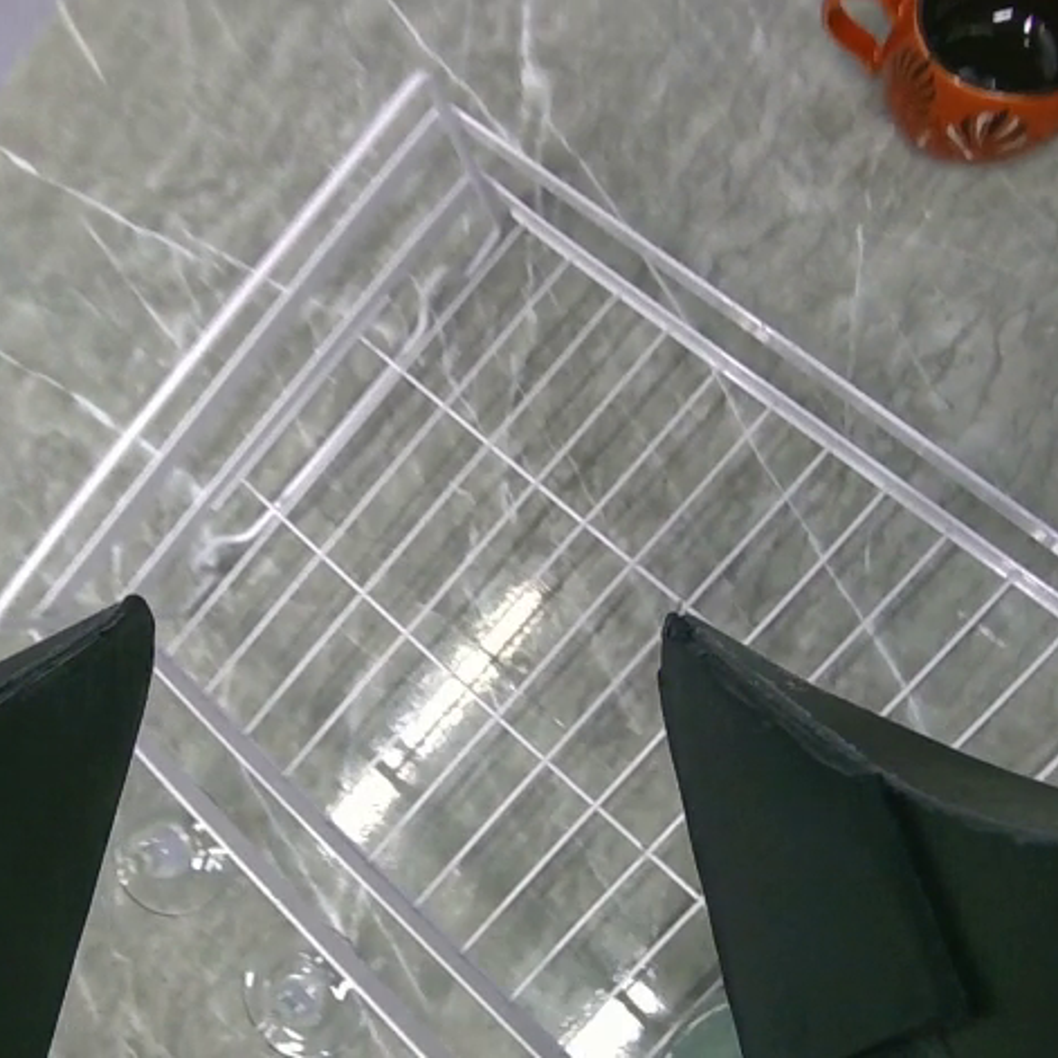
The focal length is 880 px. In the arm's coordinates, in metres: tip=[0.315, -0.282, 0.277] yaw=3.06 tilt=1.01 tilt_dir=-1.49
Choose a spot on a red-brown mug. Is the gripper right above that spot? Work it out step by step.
Red-brown mug: at (993, 46)
Spot straight below the gripper: (571, 624)
Offset right in the image ≈ 0.180 m
Offset up in the image ≈ 0.243 m
Image right, in the arm's axes = (cos(yaw), sin(yaw)) = (cos(3.06), sin(3.06)) = (-0.997, 0.082)
Image up, in the arm's axes = (-sin(yaw), cos(yaw)) = (-0.082, -0.997)
Move = offset right × image right + offset up × image up = 0.180 × (-0.997, 0.082) + 0.243 × (-0.082, -0.997) = (-0.199, -0.228) m
Target = tip + move = (0.315, -0.282) + (-0.199, -0.228) = (0.116, -0.510) m
Length of the move = √((-0.199)² + (-0.228)²) = 0.303 m
Lined up (within 0.02 m)? 0.303 ≥ 0.02, so no
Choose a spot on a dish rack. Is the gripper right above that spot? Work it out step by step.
Dish rack: at (625, 362)
Spot straight below the gripper: (571, 624)
Offset right in the image ≈ 0.026 m
Offset up in the image ≈ 0.121 m
Image right, in the arm's axes = (cos(yaw), sin(yaw)) = (cos(3.06), sin(3.06)) = (-0.997, 0.082)
Image up, in the arm's axes = (-sin(yaw), cos(yaw)) = (-0.082, -0.997)
Move = offset right × image right + offset up × image up = 0.026 × (-0.997, 0.082) + 0.121 × (-0.082, -0.997) = (-0.036, -0.119) m
Target = tip + move = (0.315, -0.282) + (-0.036, -0.119) = (0.279, -0.401) m
Length of the move = √((-0.036)² + (-0.119)²) = 0.124 m
Lined up (within 0.02 m)? 0.124 ≥ 0.02, so no
